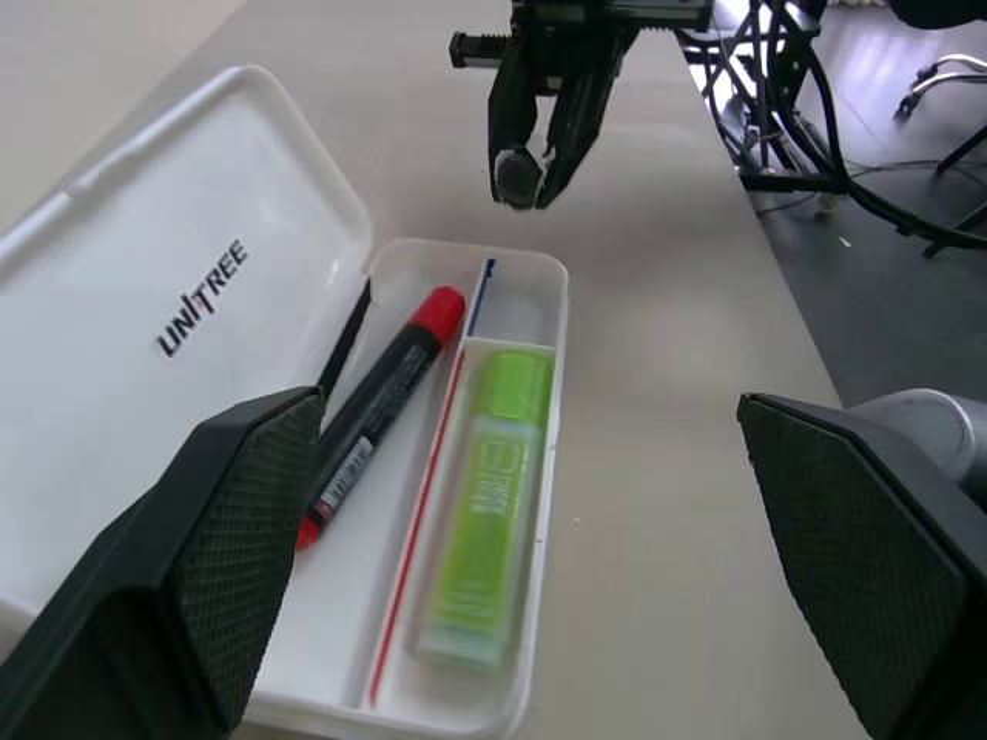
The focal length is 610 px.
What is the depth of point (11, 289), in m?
0.136
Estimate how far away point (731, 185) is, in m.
0.352
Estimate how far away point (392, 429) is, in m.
0.220
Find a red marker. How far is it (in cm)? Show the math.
Location: (386, 407)
Opposite edges: (347, 399), (389, 428)
Apparent size = sqrt((389 - 347)^2 + (428 - 399)^2) = 51 px
Physical size: about 1.8 cm
Depth = focal length * physical size / apparent size = 610 * 1.8 / 51 = 21.5 cm
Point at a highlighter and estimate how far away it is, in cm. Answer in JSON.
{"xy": [486, 501], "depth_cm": 19.7}
